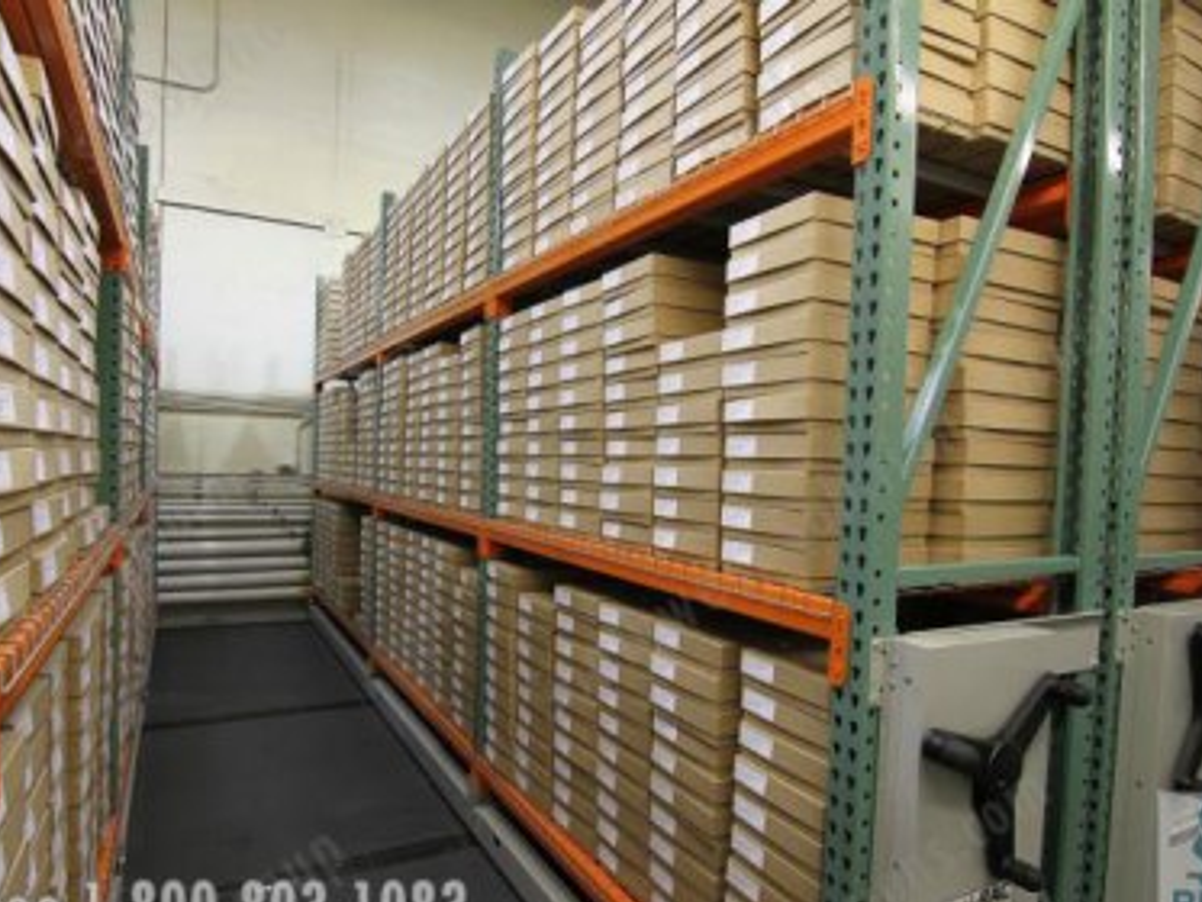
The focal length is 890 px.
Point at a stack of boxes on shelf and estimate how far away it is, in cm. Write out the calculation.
Pixel: (40, 349)
Edges: (1, 33), (20, 613)
Span in the image = √((20 − 1)² + (613 − 33)²) = 580 px
Actual span ≈ 78.0 cm
Depth = focal length × actual span / span in the image = 890 × 78.0 / 580 = 119.7 cm
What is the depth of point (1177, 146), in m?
1.55
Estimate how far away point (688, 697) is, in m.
1.62
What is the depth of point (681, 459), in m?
1.66
